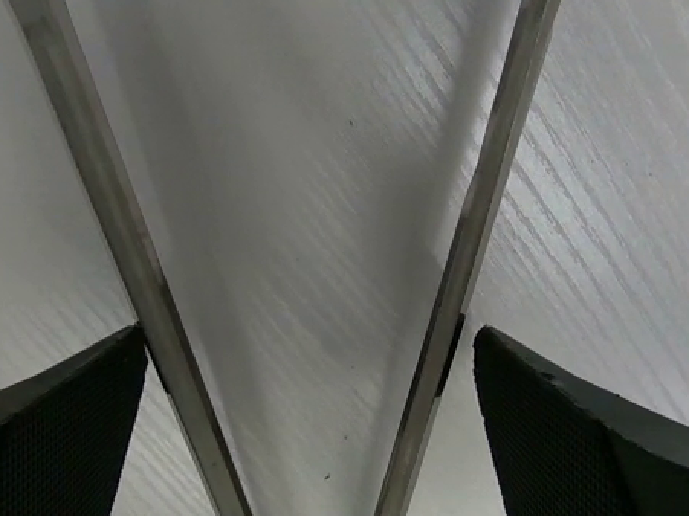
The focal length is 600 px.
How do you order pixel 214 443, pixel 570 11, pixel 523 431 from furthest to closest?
pixel 214 443 → pixel 570 11 → pixel 523 431

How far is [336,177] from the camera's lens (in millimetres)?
143

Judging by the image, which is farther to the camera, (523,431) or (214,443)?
(214,443)

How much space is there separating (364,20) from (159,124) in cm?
5.3

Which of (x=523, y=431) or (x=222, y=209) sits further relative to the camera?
(x=222, y=209)

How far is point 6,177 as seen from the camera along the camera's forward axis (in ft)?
0.46

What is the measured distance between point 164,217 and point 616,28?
4.51 inches

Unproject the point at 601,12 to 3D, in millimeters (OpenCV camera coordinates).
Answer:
(58, -56, 137)

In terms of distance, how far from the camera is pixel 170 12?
133 millimetres

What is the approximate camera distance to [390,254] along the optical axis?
0.15 meters

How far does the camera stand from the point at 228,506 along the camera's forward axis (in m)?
0.17

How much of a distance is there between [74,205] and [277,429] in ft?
0.26

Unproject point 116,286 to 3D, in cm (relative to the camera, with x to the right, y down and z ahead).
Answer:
(-5.7, 0.7, 14.8)

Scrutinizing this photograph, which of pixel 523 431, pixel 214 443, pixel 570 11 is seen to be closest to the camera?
pixel 523 431

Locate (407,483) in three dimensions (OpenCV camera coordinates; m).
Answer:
(0.017, 0.063, 0.167)

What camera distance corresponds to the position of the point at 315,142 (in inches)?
5.55

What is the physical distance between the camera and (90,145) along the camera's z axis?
0.14 metres

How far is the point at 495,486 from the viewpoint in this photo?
169 millimetres

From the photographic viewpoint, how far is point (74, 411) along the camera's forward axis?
103 millimetres

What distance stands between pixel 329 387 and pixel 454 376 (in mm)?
33

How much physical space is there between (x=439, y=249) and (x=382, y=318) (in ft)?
0.07

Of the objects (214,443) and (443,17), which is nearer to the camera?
(443,17)
